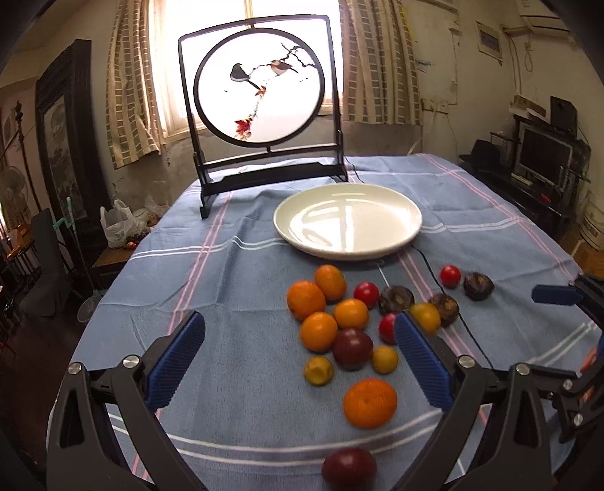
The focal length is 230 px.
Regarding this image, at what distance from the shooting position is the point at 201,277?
0.327m

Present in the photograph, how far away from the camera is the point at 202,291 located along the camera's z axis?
11.84 inches

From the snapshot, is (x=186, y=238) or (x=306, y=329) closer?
(x=306, y=329)

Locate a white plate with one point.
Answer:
[410,230]

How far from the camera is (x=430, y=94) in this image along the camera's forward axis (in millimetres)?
959

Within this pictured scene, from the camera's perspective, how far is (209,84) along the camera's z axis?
0.389 meters

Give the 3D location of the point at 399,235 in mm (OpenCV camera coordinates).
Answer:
(165, -20, 352)

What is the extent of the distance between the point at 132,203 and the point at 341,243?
1.466 meters

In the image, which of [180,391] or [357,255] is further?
[357,255]

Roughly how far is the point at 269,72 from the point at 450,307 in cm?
54.7

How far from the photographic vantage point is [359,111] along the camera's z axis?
3.080ft

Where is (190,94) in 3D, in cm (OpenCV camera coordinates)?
(-24.4, -34.5, 39.6)

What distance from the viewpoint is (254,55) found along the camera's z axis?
37.2cm

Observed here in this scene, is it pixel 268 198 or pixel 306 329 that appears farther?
pixel 268 198

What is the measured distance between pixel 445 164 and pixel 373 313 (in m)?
0.680

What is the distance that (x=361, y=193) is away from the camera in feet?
1.554

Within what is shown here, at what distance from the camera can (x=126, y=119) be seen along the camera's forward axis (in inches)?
31.06

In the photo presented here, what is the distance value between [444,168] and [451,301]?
1.952 ft
